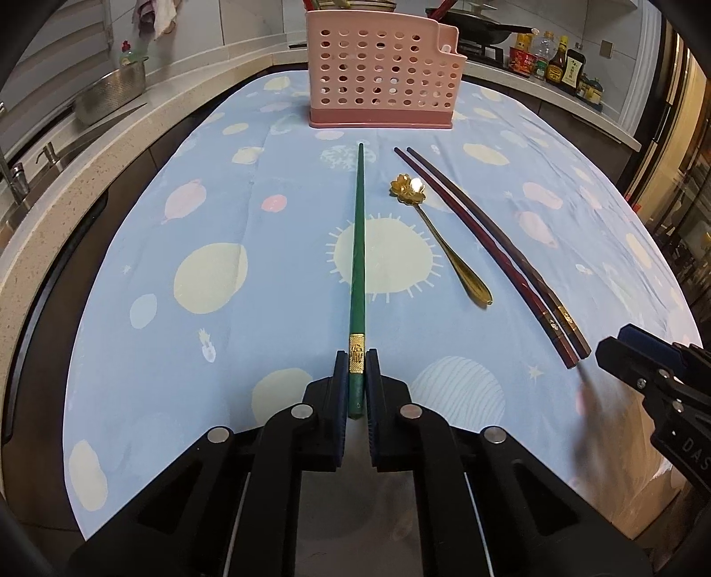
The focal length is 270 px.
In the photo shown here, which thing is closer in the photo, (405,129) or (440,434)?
(440,434)

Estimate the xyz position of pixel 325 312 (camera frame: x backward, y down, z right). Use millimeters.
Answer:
(-140, 13, -16)

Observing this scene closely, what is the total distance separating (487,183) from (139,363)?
0.301 metres

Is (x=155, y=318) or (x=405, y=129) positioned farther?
(x=405, y=129)

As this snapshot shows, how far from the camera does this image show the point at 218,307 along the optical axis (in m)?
0.139

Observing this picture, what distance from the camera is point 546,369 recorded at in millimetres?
122

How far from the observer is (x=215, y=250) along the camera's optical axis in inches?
6.40

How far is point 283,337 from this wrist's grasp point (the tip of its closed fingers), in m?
0.037

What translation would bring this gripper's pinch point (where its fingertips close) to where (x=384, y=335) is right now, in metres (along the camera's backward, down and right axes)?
(-0.004, -0.011, 0.014)

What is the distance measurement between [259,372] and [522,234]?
20.4 cm

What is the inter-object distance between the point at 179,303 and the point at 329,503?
134mm

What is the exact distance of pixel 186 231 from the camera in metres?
0.172

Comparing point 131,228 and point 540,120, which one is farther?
point 540,120

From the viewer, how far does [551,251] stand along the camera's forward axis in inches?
6.88

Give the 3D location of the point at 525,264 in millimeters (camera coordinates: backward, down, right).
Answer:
(-164, -16, 117)

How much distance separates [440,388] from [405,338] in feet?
0.100

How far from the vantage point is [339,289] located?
0.489 feet

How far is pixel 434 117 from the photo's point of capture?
28.3 centimetres

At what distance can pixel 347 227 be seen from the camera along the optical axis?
0.177 m

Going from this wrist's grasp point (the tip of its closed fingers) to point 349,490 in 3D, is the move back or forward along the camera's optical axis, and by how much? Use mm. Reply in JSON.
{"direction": "back", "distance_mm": 39}

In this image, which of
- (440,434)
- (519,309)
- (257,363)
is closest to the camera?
(440,434)

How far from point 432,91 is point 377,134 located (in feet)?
0.301

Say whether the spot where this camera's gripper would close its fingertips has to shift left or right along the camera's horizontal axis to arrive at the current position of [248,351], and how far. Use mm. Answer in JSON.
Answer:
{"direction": "left", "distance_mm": 53}

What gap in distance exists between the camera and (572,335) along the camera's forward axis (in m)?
0.131

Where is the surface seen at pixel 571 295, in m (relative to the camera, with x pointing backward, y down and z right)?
(-0.151, 0.006, 0.154)

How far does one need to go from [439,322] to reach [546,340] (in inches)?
2.80

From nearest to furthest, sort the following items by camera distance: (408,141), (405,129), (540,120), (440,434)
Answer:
(440,434)
(408,141)
(405,129)
(540,120)
